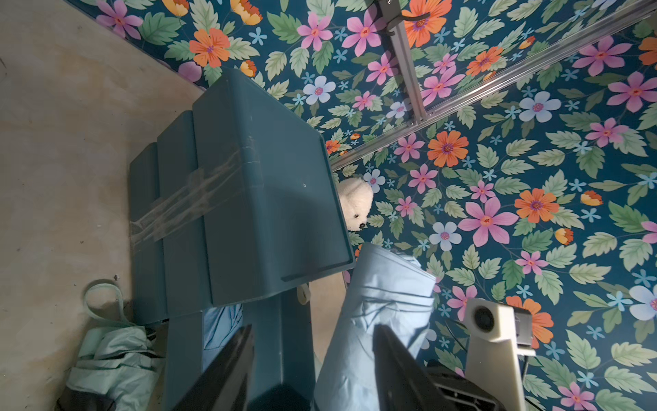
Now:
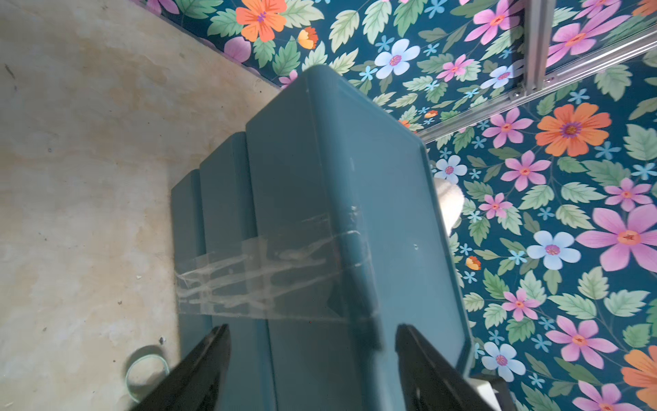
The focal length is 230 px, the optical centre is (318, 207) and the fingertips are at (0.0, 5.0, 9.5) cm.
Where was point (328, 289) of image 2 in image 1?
[235, 178]
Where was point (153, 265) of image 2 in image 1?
[111, 219]
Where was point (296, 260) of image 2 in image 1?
[220, 170]
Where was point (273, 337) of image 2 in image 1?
[206, 227]
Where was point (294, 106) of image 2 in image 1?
[220, 91]
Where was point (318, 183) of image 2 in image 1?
[232, 126]
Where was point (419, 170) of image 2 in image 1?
[317, 148]
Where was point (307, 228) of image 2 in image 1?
[227, 150]
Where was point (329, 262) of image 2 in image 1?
[236, 164]
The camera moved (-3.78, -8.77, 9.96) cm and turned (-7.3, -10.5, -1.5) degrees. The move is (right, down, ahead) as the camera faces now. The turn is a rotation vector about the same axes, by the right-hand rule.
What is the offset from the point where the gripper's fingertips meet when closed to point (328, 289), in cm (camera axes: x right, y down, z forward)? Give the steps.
Match in image 1: (235, 178)
Lens distortion: small
With the camera's turn undone = (235, 178) rotated by (7.3, 10.5, 1.5) degrees = (280, 148)
Parallax in y = 148 - 289 = -141 px
Pixels from centre = 148 - 207 = -59 px
Depth = (focal length * move down - pixels from centre * move ahead) / parallax = (230 * (-8.77) - (-59) * 9.96) / (-141) = (-2017.1 - (-587.64)) / (-141) = -1429.46 / (-141) = 10.1 cm
Right of the camera ≈ 0.5 cm
Down from the camera ≈ 3.4 cm
From the fingertips = (right, down, depth) - fingertips = (0.5, 3.4, 10.1) - (0.0, 5.0, 9.5) = (0.5, -1.6, 0.6) cm
Would closing now pinch that exact spot? maybe
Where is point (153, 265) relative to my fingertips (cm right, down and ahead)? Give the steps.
Match in image 1: (111, 219)
Lens distortion: small
With the camera's turn undone = (111, 219) rotated by (7.3, 10.5, 1.5) degrees = (177, 186)
Parallax in y = 186 - 265 = -79 px
Pixels from centre = 186 - 207 = -21 px
Depth = (focal length * move down - pixels from centre * move ahead) / parallax = (230 * (-8.77) - (-21) * 9.96) / (-79) = (-2017.1 - (-209.16)) / (-79) = -1807.94 / (-79) = 22.9 cm
Right of the camera ≈ -16.4 cm
Down from the camera ≈ 5.4 cm
From the fingertips = (right, down, depth) - fingertips = (-16.4, 5.4, 22.9) - (0.0, 5.0, 9.5) = (-16.4, 0.4, 13.4) cm
Would closing now pinch that exact spot? no
